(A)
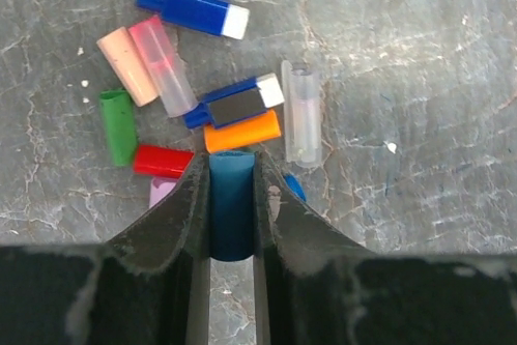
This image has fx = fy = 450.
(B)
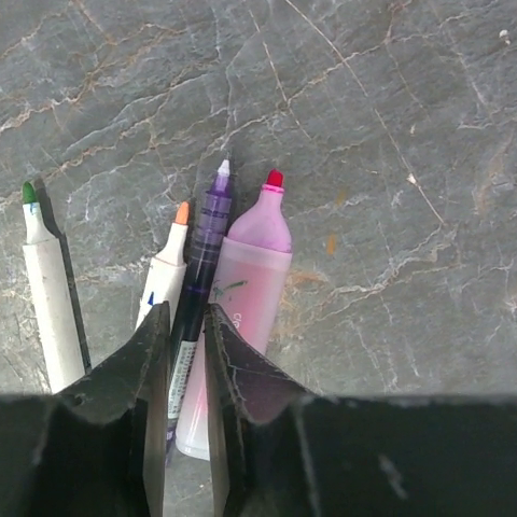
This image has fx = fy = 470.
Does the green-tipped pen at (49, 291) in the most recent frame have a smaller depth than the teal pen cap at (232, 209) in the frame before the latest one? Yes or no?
No.
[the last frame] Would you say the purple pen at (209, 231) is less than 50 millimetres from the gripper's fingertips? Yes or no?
Yes.
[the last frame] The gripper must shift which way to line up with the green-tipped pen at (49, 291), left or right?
Left.
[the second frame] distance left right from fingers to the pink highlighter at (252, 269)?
21 millimetres to the right.
